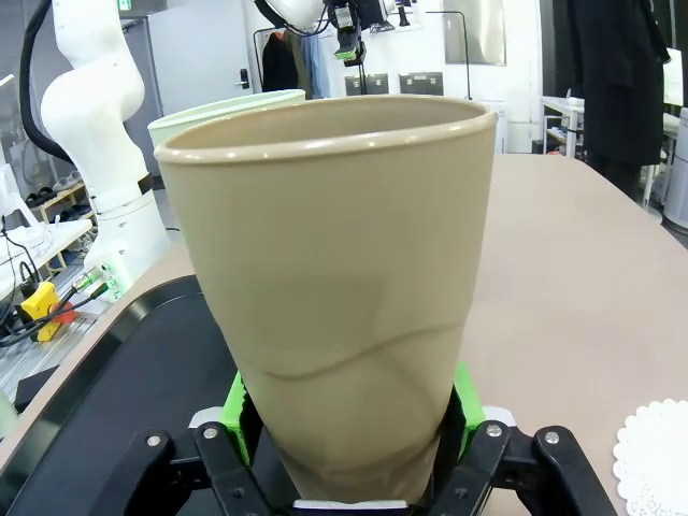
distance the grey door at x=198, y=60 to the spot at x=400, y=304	418 centimetres.
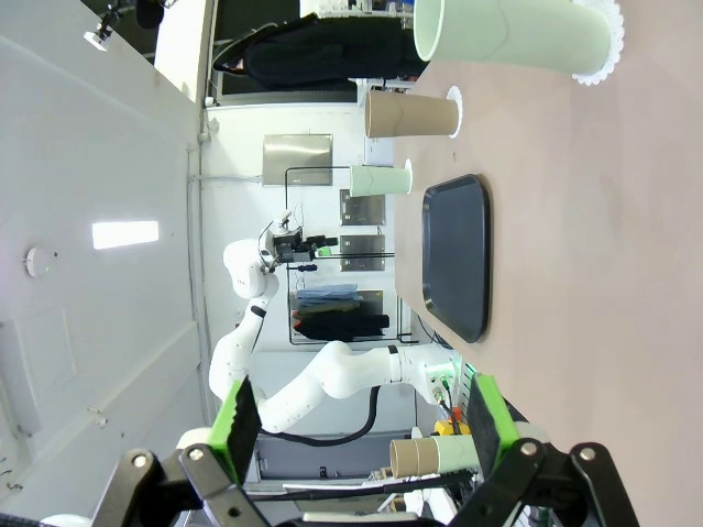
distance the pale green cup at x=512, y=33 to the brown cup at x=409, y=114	40 centimetres.
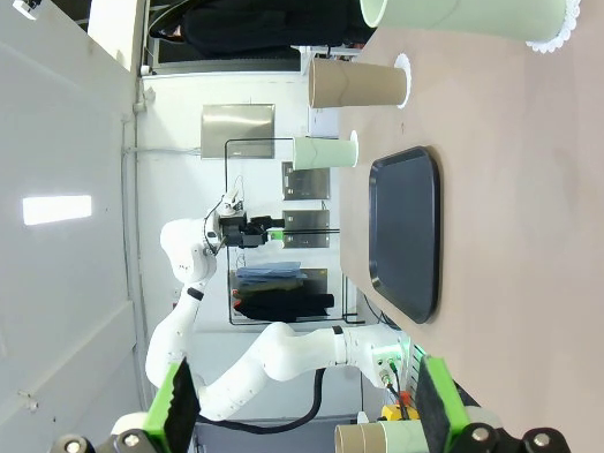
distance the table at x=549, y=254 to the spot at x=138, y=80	468 centimetres.
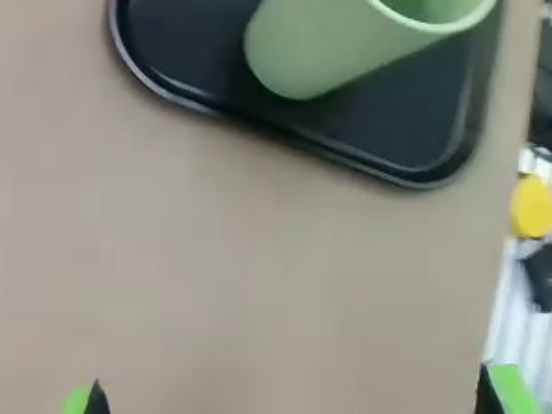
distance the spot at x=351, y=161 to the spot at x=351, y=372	13 centimetres.
